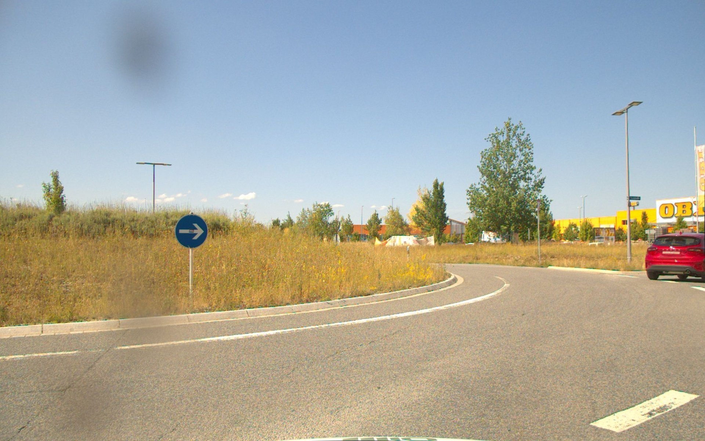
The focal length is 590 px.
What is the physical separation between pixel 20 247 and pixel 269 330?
834 centimetres

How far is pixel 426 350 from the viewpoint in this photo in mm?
7310

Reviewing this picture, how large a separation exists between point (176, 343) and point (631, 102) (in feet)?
79.1

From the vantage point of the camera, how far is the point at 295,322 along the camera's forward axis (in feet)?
30.2

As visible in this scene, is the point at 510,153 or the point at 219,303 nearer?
the point at 219,303

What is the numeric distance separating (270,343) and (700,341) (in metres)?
5.50

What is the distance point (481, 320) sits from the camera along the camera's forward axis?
9.40 m

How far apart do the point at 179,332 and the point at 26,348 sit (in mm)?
1902

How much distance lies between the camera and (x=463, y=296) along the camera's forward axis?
12688 millimetres

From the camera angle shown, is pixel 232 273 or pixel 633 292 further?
pixel 633 292

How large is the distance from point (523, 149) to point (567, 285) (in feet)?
122

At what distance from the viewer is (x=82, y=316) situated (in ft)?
29.8

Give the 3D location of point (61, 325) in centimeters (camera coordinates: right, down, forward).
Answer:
(-413, 144, 825)

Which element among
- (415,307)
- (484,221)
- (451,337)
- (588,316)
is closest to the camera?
(451,337)

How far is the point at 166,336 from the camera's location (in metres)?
7.99

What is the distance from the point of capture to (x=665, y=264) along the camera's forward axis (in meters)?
17.8

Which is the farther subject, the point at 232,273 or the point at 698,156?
the point at 698,156

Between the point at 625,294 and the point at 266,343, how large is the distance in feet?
31.1

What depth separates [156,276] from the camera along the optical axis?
12.3m

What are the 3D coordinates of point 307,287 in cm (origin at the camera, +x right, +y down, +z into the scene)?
(-102, 136, 1197)

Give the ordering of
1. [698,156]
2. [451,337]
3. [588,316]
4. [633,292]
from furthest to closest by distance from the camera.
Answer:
[698,156], [633,292], [588,316], [451,337]

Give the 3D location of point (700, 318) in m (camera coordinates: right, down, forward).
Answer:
(5.58, 1.57, 9.66)

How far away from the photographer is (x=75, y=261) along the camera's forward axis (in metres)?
12.5
